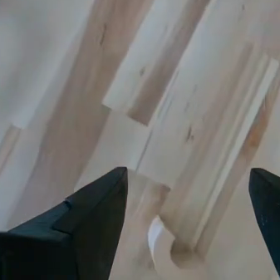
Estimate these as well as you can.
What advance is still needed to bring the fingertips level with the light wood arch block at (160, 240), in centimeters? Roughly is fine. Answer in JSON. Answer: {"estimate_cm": 8}
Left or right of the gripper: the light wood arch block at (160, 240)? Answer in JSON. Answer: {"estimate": "left"}
